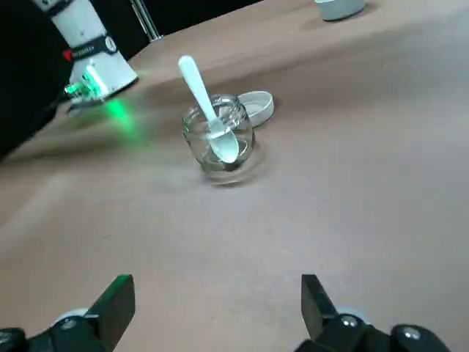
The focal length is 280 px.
### left or right for the pale mint-green plastic spoon seen at (207, 109)
Left

### What's the along-axis gap between the gripper tips and the pale mint-green plastic spoon seen at (207, 109)?
190 millimetres

### What's the vertical misalignment between the gripper heading and the pale mint-green plastic spoon seen at (207, 109), seen in the wrist cam?
112 millimetres up

